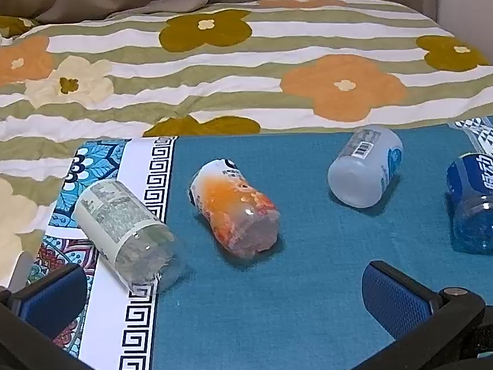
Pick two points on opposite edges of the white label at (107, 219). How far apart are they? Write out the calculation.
Physical span ≈ 5.7 cm
Edges: (88, 238), (134, 195)
Span in pixels = √((134 − 88)² + (238 − 195)²) = 63 px
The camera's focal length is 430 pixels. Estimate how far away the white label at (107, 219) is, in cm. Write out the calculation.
Distance from the camera = focal length × physical span ÷ span in pixels = 430 × 5.7 ÷ 63 = 38.9 cm
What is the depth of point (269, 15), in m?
1.205
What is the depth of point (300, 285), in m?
0.371
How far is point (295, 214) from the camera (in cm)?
43.5
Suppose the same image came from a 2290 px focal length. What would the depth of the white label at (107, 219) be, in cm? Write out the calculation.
Distance from the camera = focal length × physical span ÷ span in pixels = 2290 × 5.7 ÷ 63 = 207.2 cm
